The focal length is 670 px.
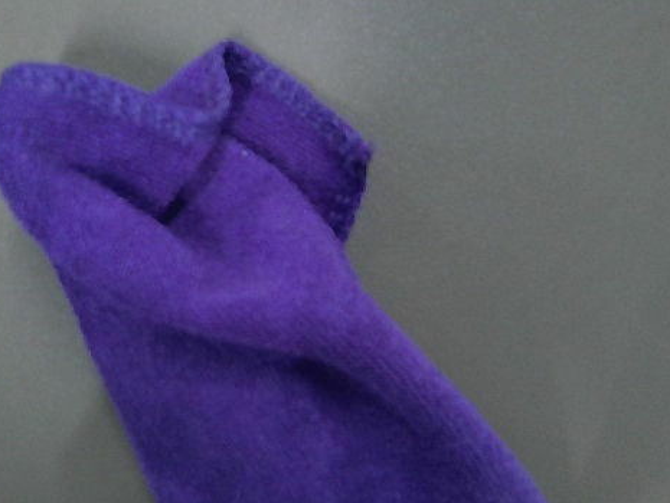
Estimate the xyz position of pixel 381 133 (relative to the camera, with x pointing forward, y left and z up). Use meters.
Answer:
(0.149, -0.010, 0.026)

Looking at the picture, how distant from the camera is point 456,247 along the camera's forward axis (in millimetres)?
151

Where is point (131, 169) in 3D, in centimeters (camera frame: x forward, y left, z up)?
(12.3, 3.8, 1.5)

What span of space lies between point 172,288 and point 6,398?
0.062 meters

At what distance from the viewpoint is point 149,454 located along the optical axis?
138 millimetres

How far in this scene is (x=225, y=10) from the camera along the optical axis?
146 millimetres

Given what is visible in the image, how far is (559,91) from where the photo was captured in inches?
5.94

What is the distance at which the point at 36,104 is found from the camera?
0.114 meters

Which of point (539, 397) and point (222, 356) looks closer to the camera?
point (222, 356)

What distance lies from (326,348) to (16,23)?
0.099 m

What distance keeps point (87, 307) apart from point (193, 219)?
29 mm

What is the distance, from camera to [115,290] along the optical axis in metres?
0.116

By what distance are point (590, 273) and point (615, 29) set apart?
0.055 m

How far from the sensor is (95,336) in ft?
0.443

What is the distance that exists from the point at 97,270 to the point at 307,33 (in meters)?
0.070

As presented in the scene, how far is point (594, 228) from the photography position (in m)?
0.153

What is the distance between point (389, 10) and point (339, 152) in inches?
1.37

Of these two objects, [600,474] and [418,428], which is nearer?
[418,428]

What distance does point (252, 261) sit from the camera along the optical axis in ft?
0.397

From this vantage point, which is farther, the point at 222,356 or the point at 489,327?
the point at 489,327

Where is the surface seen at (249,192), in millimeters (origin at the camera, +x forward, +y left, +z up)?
(131, 17, 12)
